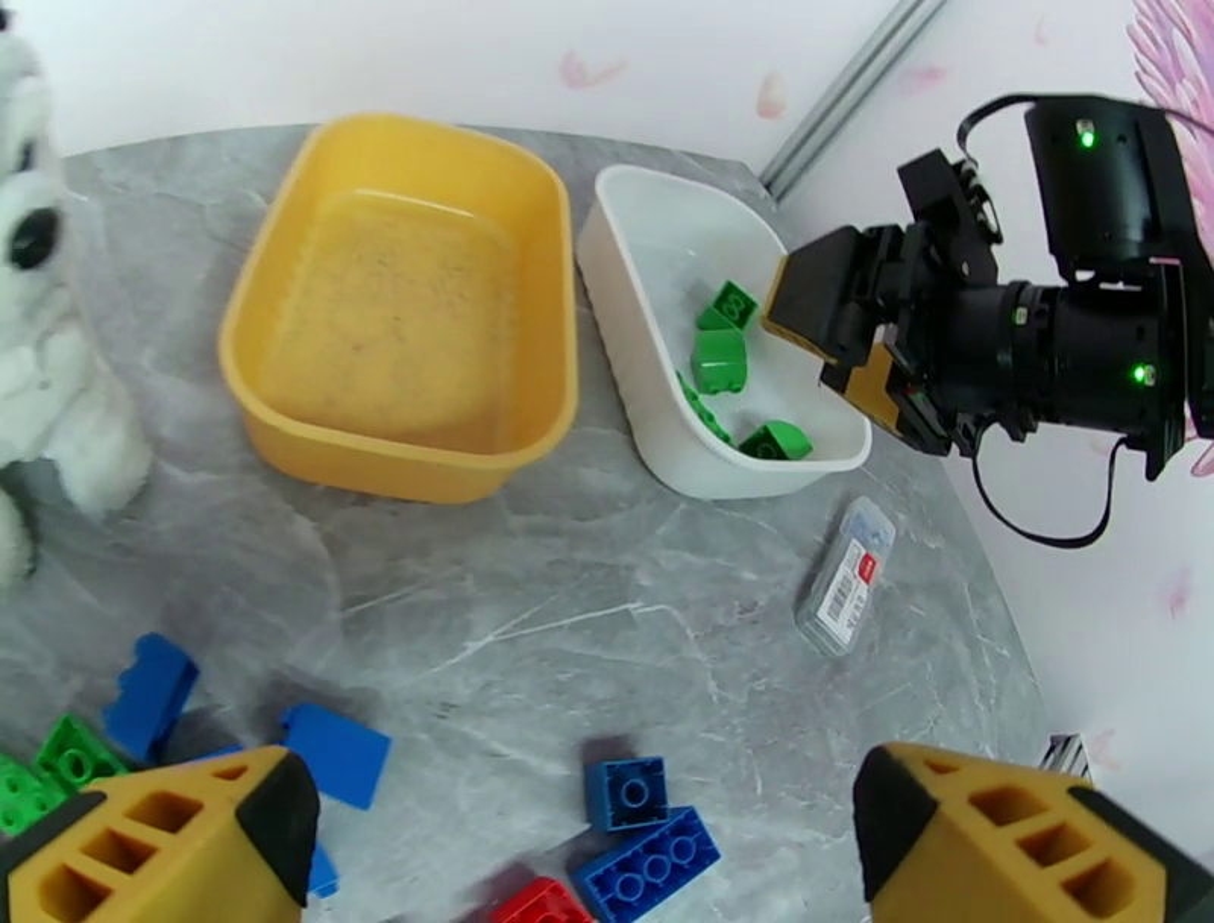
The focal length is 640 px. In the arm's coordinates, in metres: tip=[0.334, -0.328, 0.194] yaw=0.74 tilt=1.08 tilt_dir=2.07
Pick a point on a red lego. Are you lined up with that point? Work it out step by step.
Red lego: at (537, 904)
Spot straight below the gripper: (406, 800)
Gap right in the picture ≈ 0.055 m
Gap up in the picture ≈ -0.044 m
Picture right, in the arm's axes = (cos(yaw), sin(yaw)) = (cos(0.74), sin(0.74)) = (0.738, 0.674)
Picture up, in the arm's axes = (-sin(yaw), cos(yaw)) = (-0.674, 0.738)
Move = gap right * picture right + gap up * picture up = 0.055 * (0.738, 0.674) + (-0.044) * (-0.674, 0.738) = (0.070, 0.005) m
Target = tip + move = (0.334, -0.328) + (0.070, 0.005) = (0.404, -0.323) m
Distance to move = sqrt(0.070^2 + 0.005^2) = 0.070 m
Lined up (within 0.02 m)? 0.070 >= 0.02, so no
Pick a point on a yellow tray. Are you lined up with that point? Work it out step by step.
Yellow tray: at (393, 304)
Spot straight below the gripper: (406, 800)
Gap right in the picture ≈ -0.044 m
Gap up in the picture ≈ 0.260 m
Picture right, in the arm's axes = (cos(yaw), sin(yaw)) = (cos(0.74), sin(0.74)) = (0.738, 0.674)
Picture up, in the arm's axes = (-sin(yaw), cos(yaw)) = (-0.674, 0.738)
Move = gap right * picture right + gap up * picture up = -0.044 * (0.738, 0.674) + 0.260 * (-0.674, 0.738) = (-0.208, 0.162) m
Target = tip + move = (0.334, -0.328) + (-0.208, 0.162) = (0.126, -0.166) m
Distance to move = sqrt((-0.208)^2 + 0.162^2) = 0.264 m
Lined up (within 0.02 m)? 0.264 >= 0.02, so no
